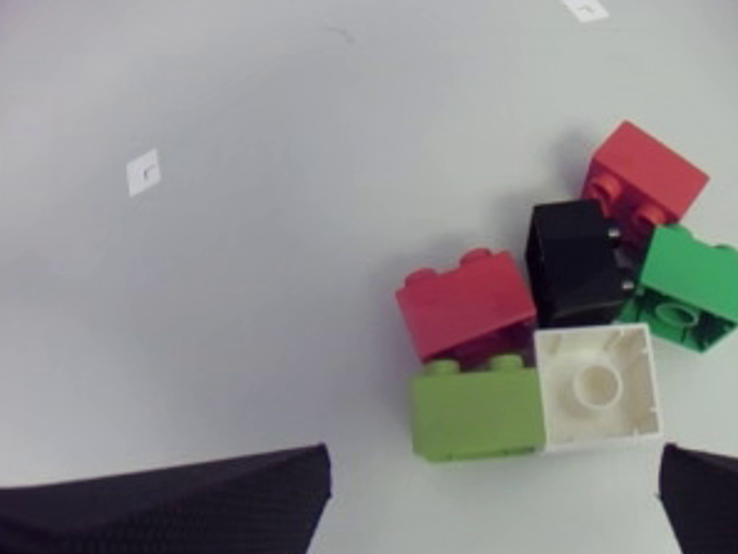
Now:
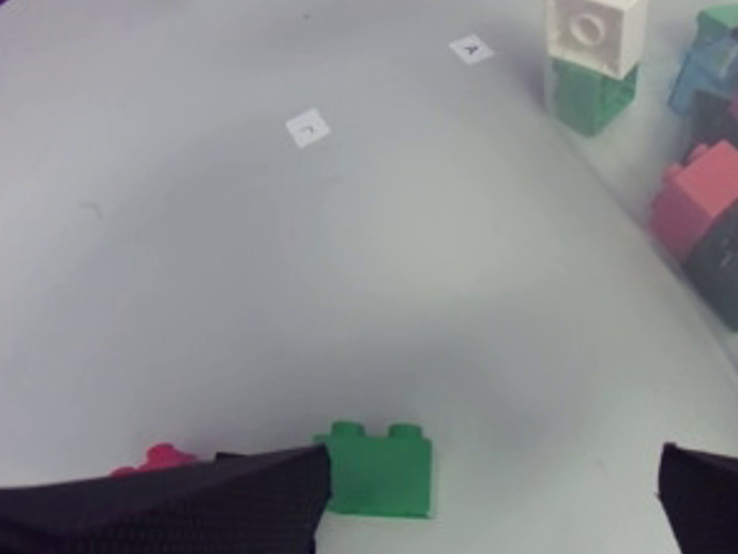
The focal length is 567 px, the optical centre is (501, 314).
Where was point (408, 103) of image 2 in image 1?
[676, 11]
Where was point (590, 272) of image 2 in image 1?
out of view
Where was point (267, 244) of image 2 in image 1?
[555, 98]
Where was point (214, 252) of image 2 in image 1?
[497, 94]
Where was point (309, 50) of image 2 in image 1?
out of view
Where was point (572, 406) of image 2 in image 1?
out of view
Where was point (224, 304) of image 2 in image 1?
[511, 142]
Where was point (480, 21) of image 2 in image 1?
out of view
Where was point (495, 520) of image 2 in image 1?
out of view
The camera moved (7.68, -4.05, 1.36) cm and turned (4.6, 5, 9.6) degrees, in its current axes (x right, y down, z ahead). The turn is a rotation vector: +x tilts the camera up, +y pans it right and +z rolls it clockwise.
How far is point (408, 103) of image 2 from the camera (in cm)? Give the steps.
Match in image 1: (676, 11)
Lens distortion: too large to triangulate
Depth ≈ 22.8 cm
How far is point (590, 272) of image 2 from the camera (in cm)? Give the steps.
Match in image 1: out of view, so can't triangulate
Depth ≈ 19.9 cm
